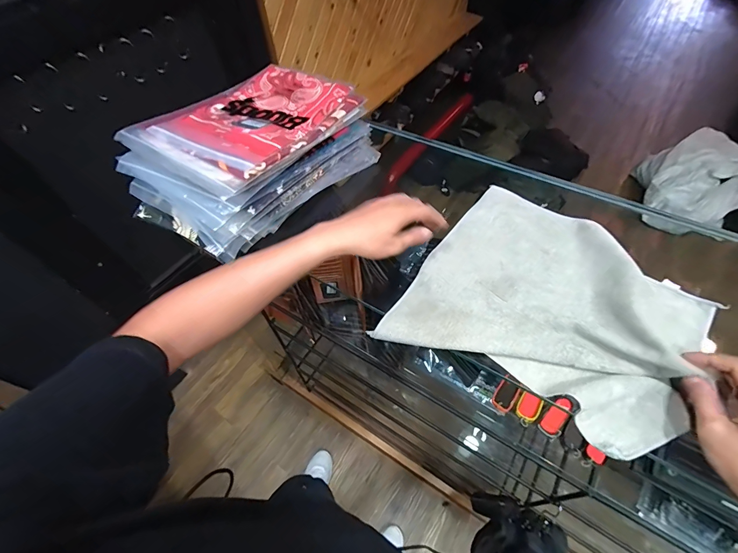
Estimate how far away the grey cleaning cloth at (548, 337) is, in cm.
45.5
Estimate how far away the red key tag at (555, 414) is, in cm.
65.1
